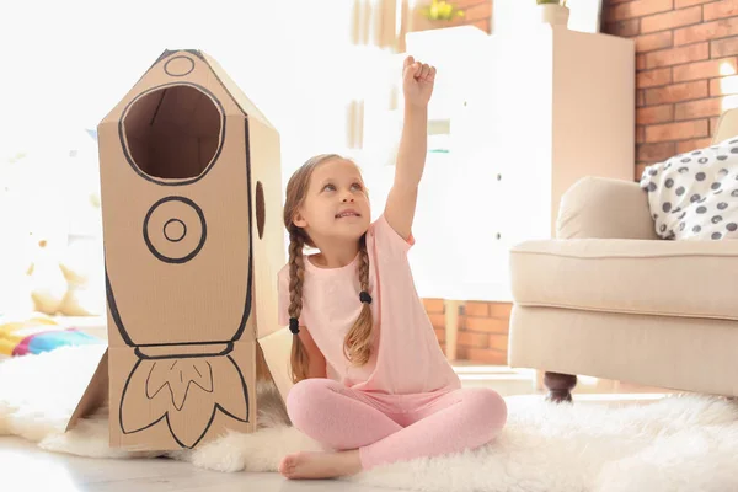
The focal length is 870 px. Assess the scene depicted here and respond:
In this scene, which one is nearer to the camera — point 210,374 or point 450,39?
point 210,374

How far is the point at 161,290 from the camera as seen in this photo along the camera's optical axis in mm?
1582

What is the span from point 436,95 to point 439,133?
0.15 m

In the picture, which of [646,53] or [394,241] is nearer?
[394,241]

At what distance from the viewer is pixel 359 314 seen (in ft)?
5.19

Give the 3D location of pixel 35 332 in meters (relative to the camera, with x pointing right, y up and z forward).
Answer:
(-0.99, -0.26, 2.58)

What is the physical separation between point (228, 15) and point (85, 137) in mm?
767

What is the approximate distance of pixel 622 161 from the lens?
133 inches

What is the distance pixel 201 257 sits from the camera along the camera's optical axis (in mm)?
1586

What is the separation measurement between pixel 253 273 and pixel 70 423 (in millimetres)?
472

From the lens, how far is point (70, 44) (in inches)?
129

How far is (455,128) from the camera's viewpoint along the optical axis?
11.2 feet

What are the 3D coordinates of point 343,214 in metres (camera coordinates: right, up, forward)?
(-0.05, 0.06, 1.62)

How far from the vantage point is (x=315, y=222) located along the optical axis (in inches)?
64.7

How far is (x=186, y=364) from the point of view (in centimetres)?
157

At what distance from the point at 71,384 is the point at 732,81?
2.50m

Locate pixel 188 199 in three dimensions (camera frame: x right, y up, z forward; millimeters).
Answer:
(-332, 85, 1596)

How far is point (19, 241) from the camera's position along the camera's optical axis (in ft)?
10.3

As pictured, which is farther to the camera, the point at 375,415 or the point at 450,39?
the point at 450,39

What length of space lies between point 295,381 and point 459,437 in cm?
41

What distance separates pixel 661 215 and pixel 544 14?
123 cm
